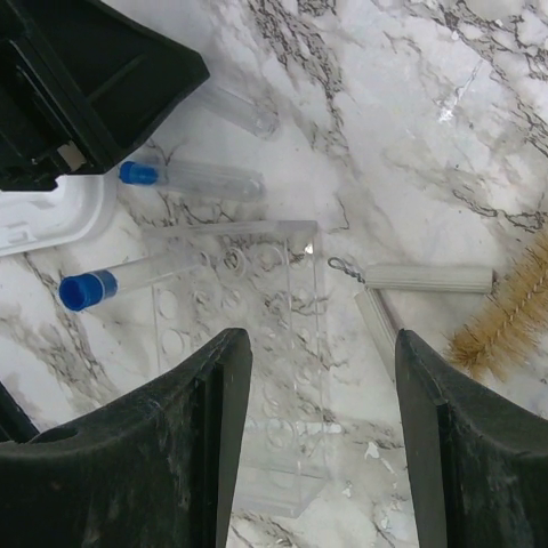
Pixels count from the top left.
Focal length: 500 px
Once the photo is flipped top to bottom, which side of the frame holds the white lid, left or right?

left

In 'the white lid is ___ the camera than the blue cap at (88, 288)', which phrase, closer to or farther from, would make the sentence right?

farther from

